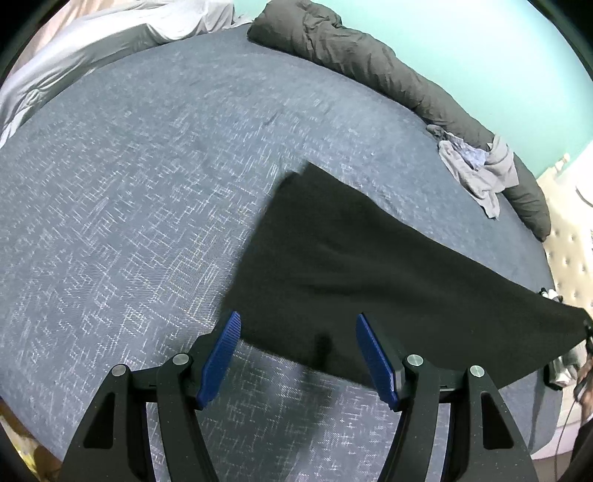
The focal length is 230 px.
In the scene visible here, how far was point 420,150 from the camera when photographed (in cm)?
49.3

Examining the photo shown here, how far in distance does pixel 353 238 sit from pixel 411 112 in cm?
70.4

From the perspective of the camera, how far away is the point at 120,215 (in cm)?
16.1

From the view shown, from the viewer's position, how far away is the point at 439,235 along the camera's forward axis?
1.103 ft

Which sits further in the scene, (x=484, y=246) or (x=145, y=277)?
(x=484, y=246)

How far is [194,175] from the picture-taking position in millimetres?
213

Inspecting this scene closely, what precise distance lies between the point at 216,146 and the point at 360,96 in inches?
20.37

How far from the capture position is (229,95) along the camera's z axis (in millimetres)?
316

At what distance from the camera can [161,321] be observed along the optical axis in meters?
0.14

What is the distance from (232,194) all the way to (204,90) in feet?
0.85

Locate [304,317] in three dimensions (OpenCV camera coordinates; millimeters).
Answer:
(5, 59, 190)

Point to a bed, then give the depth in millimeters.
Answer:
(148, 167), 195 millimeters

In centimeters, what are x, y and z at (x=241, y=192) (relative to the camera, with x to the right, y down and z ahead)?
(-6.0, -5.9, 22.7)

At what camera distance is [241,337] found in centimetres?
16.3

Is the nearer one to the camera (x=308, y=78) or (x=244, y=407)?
(x=244, y=407)

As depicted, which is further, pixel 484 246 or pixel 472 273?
pixel 484 246

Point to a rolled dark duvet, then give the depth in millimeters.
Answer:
[371,63], 527 millimeters

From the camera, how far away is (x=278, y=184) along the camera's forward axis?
0.25 meters

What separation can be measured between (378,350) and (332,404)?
4.90 inches
